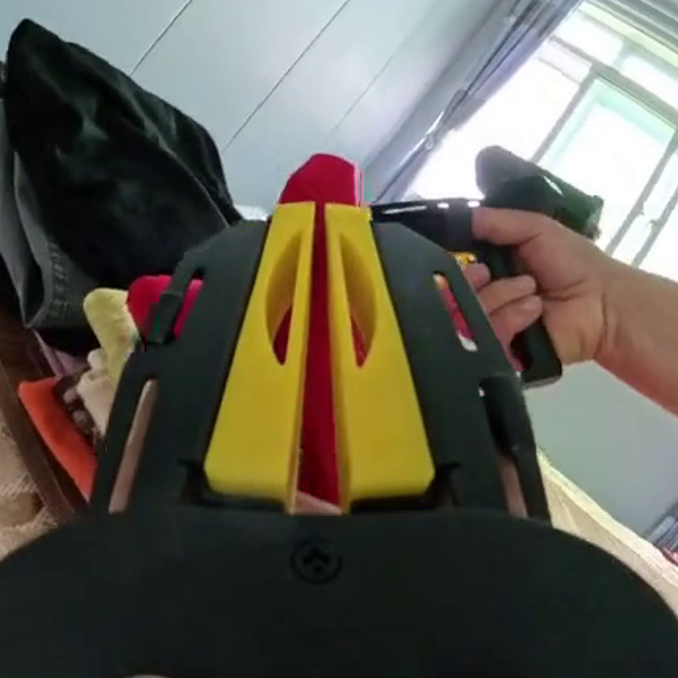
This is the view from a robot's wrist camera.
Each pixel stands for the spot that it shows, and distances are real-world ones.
dist the spot at (427,11) to the spot at (491,18)	3.1 ft.
the spot at (417,11) z-depth	8.7 ft.
the spot at (101,280) ↔ the spot at (47,449) distance	0.6 ft.
the spot at (101,280)-to-spot at (427,11) depth gap	7.6 ft.
